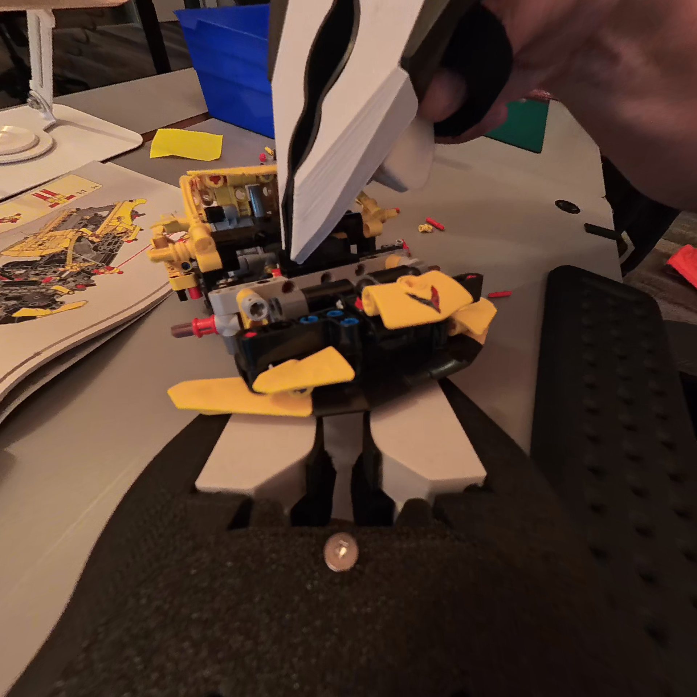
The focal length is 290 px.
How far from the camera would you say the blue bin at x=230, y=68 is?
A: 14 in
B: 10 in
A
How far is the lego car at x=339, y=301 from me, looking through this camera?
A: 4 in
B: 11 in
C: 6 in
A
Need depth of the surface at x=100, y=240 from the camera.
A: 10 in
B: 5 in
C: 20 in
A
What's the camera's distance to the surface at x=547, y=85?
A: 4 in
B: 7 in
B
